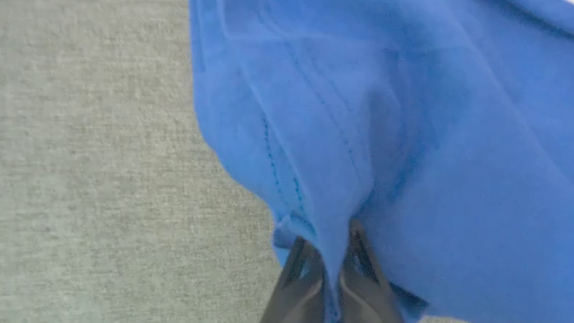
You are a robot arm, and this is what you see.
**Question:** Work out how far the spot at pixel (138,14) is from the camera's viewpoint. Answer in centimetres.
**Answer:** About 12.0 cm.

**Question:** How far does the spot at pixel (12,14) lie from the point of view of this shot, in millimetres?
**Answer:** About 118 mm.

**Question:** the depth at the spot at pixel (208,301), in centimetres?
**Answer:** About 13.6 cm.

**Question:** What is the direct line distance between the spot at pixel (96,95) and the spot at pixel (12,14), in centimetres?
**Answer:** About 3.3 cm.

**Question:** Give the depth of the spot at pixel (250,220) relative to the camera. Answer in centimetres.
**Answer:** About 13.0 cm.

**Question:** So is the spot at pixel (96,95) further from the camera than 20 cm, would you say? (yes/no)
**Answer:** No.

